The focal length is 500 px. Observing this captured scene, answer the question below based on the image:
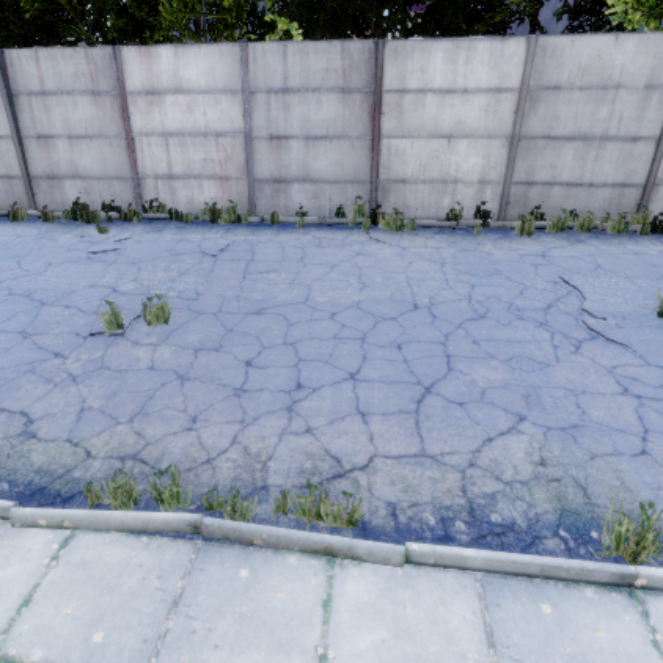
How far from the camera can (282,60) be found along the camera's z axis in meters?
10.6

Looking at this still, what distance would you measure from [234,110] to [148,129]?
7.06 ft

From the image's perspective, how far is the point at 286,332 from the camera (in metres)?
6.78

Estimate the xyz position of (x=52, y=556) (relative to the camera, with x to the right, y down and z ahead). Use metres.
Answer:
(-2.03, 1.64, 3.56)

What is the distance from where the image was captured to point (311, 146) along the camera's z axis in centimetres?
1134

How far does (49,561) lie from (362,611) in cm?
224

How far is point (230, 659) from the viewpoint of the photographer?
2.98 metres

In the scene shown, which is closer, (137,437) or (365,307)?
(137,437)

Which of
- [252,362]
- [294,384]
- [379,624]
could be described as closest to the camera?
[379,624]

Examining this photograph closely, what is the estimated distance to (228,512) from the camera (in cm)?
372

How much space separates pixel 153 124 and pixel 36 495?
980cm

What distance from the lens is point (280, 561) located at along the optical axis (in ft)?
11.8

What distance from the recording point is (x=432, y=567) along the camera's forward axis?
3.59m

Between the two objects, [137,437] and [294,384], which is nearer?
[137,437]

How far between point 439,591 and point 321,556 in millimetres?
829

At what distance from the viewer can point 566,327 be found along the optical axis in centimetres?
699

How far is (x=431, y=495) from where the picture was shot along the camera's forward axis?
4194 millimetres

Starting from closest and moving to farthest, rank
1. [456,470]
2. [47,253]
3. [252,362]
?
[456,470], [252,362], [47,253]

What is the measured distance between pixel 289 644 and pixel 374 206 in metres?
10.0

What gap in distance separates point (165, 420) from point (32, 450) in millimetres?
1226

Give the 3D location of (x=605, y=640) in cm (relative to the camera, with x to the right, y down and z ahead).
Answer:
(166, 188, 318)

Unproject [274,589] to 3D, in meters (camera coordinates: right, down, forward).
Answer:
(-0.39, 1.74, 3.39)

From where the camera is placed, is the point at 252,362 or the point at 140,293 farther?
the point at 140,293
